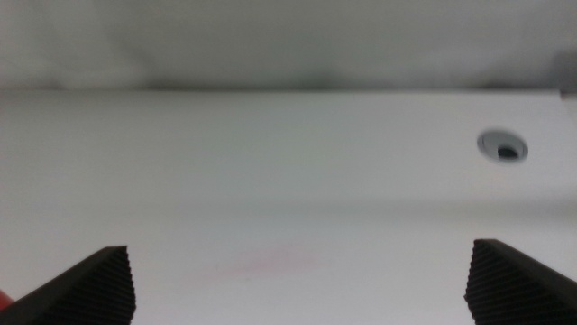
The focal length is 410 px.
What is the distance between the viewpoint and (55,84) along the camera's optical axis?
573 millimetres

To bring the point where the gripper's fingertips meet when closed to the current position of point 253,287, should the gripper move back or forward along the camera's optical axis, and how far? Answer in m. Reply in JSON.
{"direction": "forward", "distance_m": 0.248}

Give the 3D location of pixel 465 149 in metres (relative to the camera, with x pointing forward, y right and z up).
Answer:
(0.462, 0.207, 0.017)

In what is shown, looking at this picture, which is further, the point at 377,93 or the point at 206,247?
the point at 377,93

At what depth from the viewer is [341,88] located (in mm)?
571

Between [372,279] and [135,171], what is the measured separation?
0.285 meters

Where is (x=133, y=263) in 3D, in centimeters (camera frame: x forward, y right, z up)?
(38.7, -14.1, -9.3)

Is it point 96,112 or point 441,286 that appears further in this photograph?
point 96,112

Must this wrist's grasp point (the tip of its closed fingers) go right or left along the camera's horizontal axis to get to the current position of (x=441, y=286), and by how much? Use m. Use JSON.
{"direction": "right", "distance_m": 0.131}

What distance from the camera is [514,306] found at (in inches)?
3.84

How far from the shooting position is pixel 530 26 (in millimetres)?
499

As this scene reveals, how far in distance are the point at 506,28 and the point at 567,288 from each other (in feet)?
1.658

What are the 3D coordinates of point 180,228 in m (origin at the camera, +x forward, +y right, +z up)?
(0.411, -0.103, -0.065)

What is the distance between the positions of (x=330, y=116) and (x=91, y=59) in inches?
12.69

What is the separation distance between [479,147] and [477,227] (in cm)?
11.2

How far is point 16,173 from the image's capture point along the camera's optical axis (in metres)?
0.472

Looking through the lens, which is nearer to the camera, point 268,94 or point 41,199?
point 41,199

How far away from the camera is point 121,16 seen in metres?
0.491

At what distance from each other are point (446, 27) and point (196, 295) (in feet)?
1.376

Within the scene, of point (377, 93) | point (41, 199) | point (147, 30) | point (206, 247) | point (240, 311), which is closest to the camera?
point (240, 311)

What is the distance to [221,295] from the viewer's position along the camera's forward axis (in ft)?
1.187

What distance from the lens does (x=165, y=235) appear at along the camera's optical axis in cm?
40.7

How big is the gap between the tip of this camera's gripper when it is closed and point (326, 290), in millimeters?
258

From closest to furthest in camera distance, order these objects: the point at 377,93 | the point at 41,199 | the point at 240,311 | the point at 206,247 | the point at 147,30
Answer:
the point at 240,311
the point at 206,247
the point at 41,199
the point at 147,30
the point at 377,93

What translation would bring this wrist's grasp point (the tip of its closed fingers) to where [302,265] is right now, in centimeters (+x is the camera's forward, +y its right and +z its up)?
(26.0, 1.1, -6.2)

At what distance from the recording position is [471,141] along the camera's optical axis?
1.545 feet

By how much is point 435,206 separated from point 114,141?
37.8 centimetres
